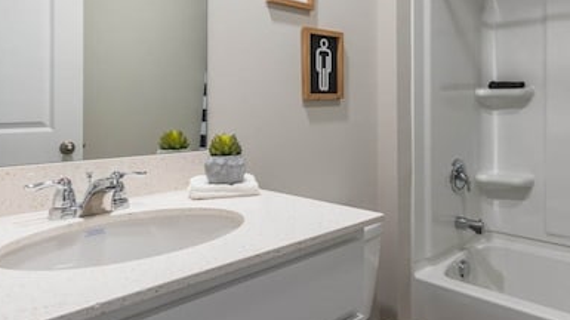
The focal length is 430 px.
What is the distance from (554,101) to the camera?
2.11 meters

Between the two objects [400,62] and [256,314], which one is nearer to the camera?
[256,314]

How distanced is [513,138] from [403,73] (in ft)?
3.00

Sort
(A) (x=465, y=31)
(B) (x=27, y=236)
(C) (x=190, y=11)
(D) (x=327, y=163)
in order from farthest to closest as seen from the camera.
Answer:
(A) (x=465, y=31), (D) (x=327, y=163), (C) (x=190, y=11), (B) (x=27, y=236)

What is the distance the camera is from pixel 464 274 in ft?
6.88

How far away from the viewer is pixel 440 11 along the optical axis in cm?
198

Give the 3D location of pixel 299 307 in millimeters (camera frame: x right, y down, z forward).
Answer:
(31, 276, 830)

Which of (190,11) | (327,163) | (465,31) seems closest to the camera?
(190,11)

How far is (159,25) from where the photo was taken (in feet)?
4.22

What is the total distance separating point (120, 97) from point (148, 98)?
75mm

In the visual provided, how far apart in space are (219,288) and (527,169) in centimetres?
208

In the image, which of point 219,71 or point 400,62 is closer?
point 219,71

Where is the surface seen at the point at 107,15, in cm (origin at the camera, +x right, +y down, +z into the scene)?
(-46, -38, 120)

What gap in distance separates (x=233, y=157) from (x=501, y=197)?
175 centimetres

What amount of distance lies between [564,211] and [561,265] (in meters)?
0.28

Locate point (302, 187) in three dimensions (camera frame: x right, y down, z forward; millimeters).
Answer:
(72, 101, 1617)

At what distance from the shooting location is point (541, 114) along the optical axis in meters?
2.16

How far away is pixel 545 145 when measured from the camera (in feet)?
7.07

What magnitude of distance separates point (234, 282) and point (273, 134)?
0.83 metres

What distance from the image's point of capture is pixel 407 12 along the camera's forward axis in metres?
1.83

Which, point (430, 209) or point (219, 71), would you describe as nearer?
point (219, 71)

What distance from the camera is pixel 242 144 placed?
1435mm

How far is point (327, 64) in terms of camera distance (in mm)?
1642
